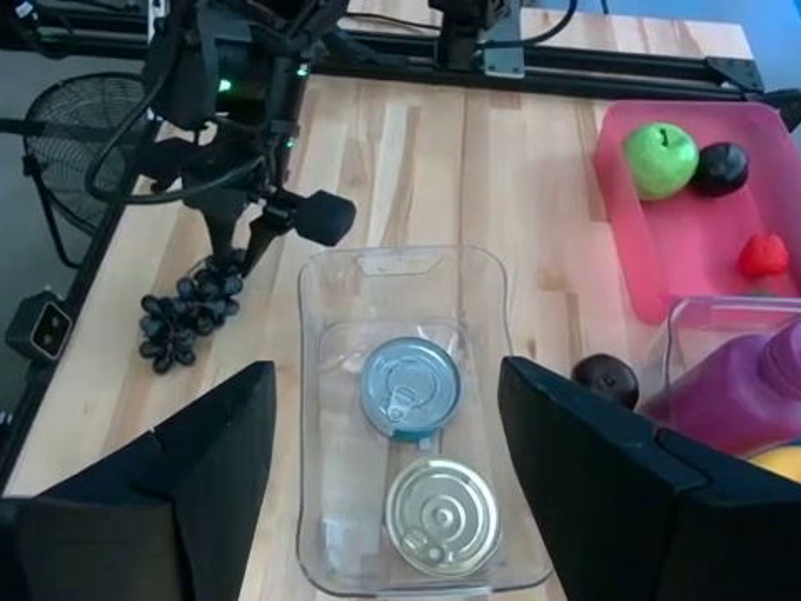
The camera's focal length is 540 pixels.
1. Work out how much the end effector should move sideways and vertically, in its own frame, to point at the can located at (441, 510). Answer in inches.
The alignment correction needed for the can located at (441, 510) in the gripper frame is 2.3 in to the right and 9.2 in down.
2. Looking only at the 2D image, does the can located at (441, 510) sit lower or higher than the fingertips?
In the 2D image, the can located at (441, 510) appears lower than the fingertips.
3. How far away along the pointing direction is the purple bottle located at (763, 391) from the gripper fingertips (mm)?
About 208 mm.
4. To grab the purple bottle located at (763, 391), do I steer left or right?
Hmm, right.
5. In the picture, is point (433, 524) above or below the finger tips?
In the picture, point (433, 524) is below the finger tips.
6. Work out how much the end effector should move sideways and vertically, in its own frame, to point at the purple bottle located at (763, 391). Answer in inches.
It's 10.1 in to the right and 4.8 in down.
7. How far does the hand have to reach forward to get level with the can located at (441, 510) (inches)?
It's 8.9 in.
